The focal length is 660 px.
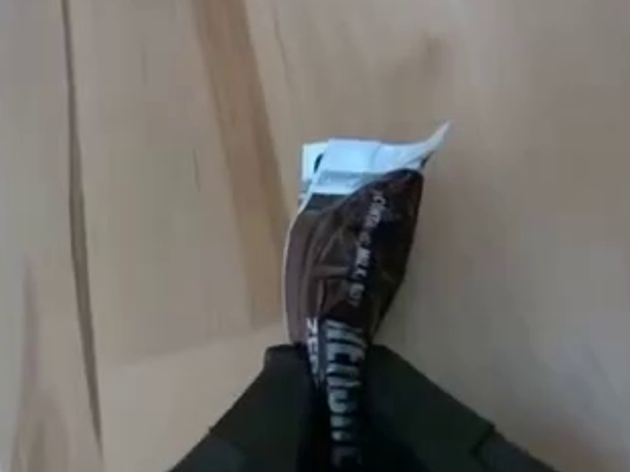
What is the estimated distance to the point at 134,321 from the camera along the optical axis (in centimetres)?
12.6

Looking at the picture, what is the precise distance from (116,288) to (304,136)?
4.8 centimetres

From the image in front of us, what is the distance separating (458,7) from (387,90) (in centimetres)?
2.2

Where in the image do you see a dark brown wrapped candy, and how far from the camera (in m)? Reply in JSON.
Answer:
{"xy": [351, 266], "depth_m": 0.102}

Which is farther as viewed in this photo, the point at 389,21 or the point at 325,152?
the point at 389,21

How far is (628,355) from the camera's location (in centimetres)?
10.3

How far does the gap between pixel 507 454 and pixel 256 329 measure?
0.059m

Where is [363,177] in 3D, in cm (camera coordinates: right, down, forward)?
(0.8, -1.0, 10.9)

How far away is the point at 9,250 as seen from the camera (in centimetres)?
13.9

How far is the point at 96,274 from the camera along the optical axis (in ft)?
0.432

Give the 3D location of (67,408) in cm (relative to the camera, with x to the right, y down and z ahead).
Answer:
(-4.8, 3.3, 12.2)

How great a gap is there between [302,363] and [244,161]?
5.1 cm

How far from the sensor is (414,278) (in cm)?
11.6

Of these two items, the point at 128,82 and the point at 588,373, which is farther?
the point at 128,82

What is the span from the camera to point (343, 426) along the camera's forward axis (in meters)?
0.092

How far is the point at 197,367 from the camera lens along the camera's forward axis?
0.119m

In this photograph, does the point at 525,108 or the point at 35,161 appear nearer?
the point at 525,108

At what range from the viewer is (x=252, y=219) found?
0.418 feet
